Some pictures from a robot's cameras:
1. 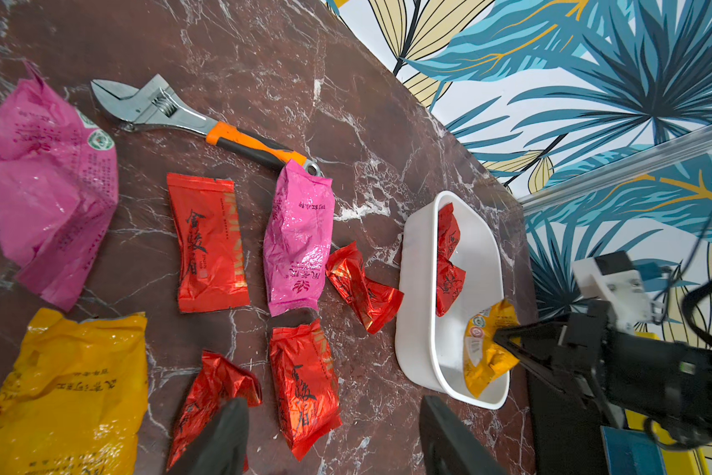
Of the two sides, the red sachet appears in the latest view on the left.
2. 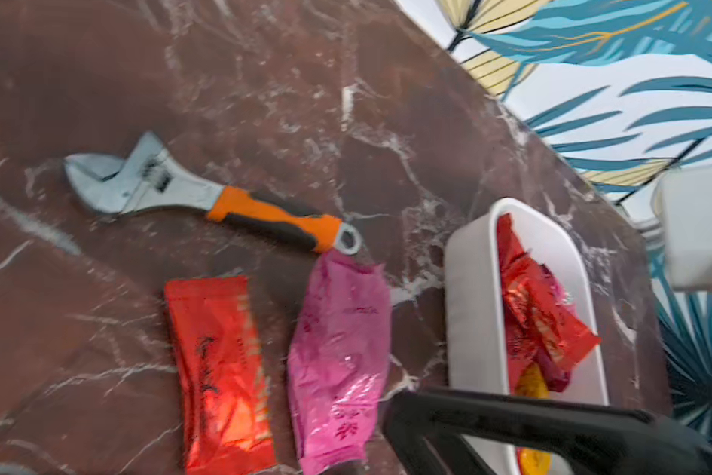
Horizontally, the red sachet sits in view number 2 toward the left.
